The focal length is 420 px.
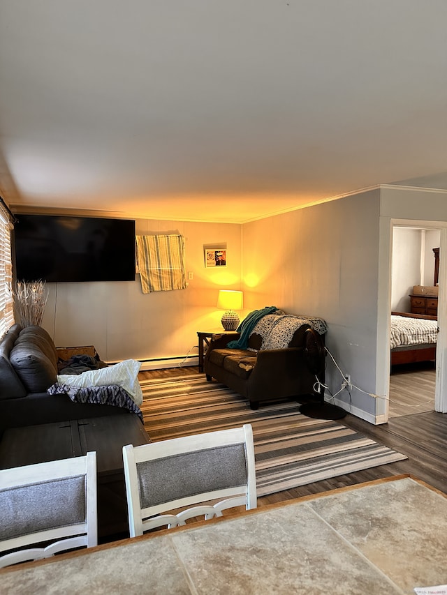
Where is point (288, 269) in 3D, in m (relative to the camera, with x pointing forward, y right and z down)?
(5.43, 0.84, -0.36)

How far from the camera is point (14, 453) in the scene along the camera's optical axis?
2277mm

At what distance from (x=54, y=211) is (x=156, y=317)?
2032mm

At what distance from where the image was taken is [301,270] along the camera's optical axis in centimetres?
516

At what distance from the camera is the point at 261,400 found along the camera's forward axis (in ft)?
14.6

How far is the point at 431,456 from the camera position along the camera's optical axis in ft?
11.0

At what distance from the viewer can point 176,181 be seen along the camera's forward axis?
3.75 metres

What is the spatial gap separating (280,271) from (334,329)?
1.35 meters

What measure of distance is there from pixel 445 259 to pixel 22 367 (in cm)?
396

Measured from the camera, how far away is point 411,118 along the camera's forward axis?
2203mm

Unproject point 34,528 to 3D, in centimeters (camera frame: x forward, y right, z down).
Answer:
(118, -53, 65)

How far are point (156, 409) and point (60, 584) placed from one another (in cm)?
359

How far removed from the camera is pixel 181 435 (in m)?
3.68

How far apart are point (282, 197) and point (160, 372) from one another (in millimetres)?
3136

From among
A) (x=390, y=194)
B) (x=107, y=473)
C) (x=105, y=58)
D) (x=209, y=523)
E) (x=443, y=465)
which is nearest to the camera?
(x=209, y=523)

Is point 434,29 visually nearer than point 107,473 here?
Yes

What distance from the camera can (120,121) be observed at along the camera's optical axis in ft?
7.40

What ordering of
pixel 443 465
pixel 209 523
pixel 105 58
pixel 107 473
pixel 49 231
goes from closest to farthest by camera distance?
pixel 209 523 → pixel 105 58 → pixel 107 473 → pixel 443 465 → pixel 49 231

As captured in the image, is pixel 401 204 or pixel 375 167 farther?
pixel 401 204

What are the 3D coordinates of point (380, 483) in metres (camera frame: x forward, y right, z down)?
(1.42, 0.53, 0.63)

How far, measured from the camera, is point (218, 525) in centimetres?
118

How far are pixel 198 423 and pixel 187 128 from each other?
274 centimetres

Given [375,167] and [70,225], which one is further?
[70,225]
